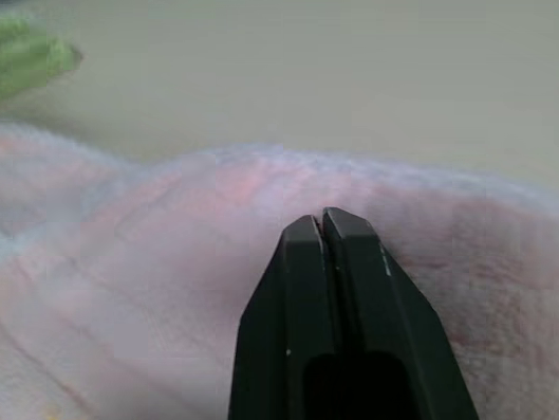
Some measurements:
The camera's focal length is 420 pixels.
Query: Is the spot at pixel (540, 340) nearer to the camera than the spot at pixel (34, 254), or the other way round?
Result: spot at pixel (540, 340)
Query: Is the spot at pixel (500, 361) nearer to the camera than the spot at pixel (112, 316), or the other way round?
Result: spot at pixel (500, 361)
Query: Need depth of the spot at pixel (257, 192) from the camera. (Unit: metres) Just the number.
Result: 0.109
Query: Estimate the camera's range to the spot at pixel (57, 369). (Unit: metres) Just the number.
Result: 0.091
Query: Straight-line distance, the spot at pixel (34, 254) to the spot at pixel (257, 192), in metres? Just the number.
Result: 0.062
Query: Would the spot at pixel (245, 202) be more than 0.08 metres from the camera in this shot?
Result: Yes
